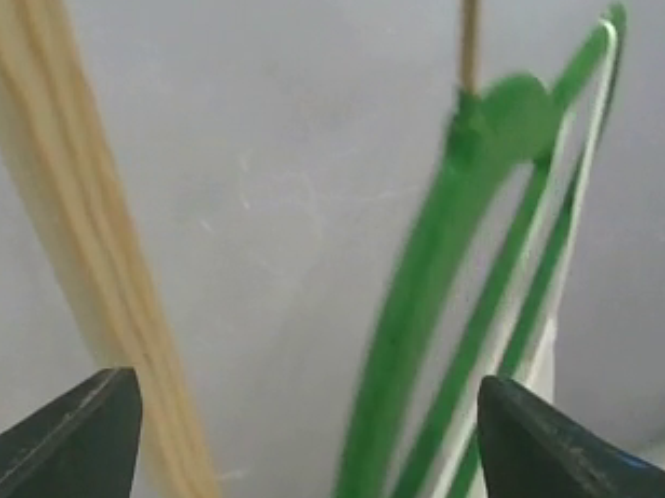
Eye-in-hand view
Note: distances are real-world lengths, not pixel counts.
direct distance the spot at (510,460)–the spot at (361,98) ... 25.7 centimetres
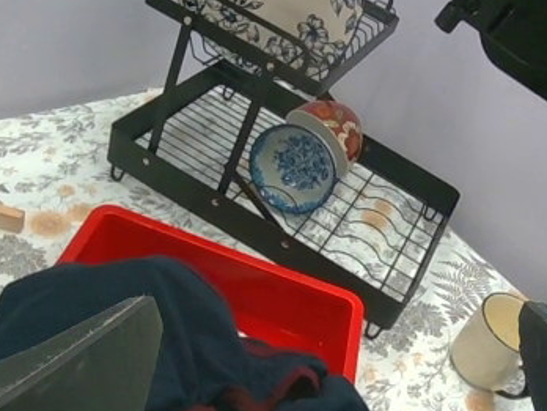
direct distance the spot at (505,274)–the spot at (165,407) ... 65.1 centimetres
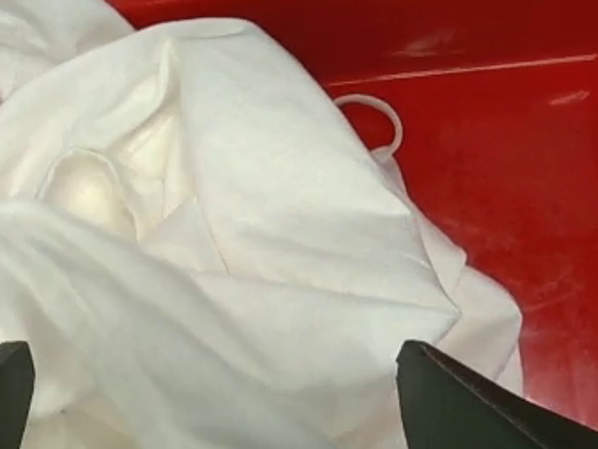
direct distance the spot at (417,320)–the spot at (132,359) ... 8.2 centimetres
